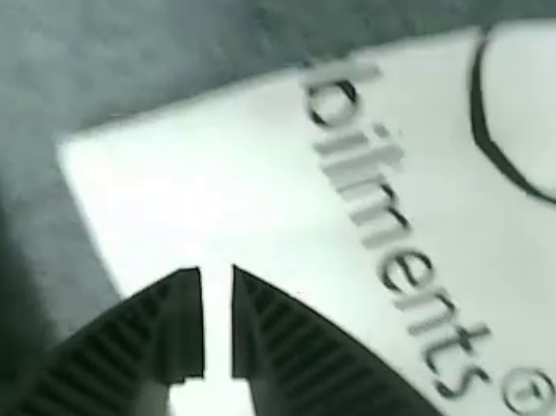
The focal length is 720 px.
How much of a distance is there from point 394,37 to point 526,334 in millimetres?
84

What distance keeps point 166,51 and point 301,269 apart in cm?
6.8

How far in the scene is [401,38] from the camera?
18.2 cm

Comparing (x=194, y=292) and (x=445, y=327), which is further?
(x=445, y=327)

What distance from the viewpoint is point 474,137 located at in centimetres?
18.4

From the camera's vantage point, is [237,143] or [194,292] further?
[237,143]

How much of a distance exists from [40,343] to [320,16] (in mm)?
126

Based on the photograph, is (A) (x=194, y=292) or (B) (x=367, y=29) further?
(B) (x=367, y=29)

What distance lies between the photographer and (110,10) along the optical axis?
0.18m

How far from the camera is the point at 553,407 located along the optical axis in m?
0.20

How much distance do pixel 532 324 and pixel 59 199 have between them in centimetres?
13.2

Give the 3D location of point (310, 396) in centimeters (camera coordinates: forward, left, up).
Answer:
(10.2, -0.4, -2.6)

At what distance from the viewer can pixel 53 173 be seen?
199 mm

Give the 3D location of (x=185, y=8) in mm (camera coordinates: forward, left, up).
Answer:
(183, 24, 51)

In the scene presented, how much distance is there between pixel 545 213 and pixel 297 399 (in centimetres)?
11.1

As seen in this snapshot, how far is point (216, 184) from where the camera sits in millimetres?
189

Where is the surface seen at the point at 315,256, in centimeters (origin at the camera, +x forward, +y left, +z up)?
(19.3, -1.0, -1.3)

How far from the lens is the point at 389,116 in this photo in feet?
0.60

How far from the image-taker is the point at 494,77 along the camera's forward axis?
0.18m

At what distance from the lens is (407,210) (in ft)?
0.62
